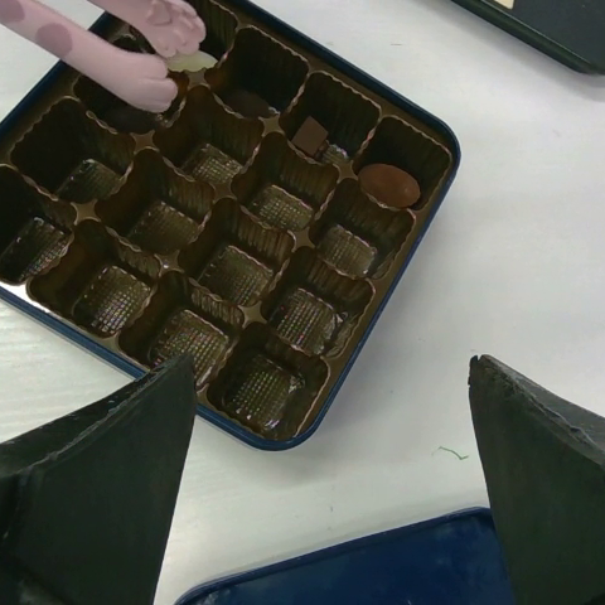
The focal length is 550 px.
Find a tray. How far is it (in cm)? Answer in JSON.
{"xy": [88, 179], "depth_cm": 28.3}
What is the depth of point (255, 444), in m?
0.221
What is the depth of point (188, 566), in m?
0.255
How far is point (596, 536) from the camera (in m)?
0.077
